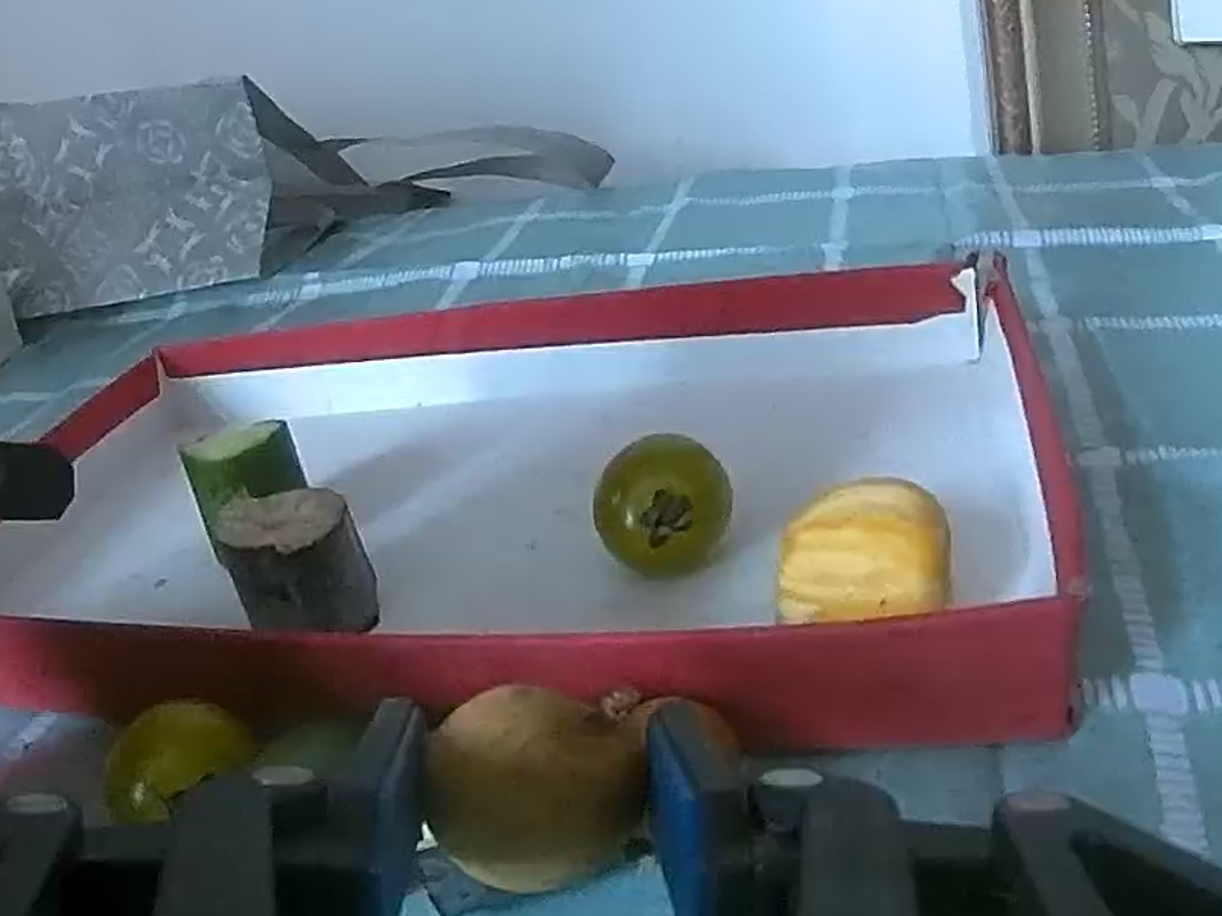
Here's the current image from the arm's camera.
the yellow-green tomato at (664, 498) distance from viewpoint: 10.7 inches
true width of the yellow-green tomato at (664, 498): 1.3 inches
